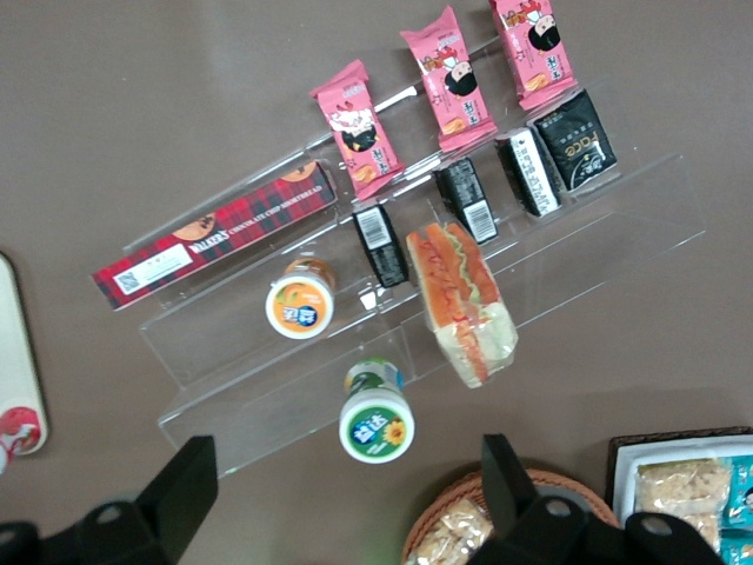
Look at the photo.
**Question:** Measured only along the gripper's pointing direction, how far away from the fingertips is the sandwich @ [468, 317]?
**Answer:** It's 14.6 cm.

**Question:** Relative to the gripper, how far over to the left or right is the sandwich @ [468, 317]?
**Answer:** 6.6 cm right.

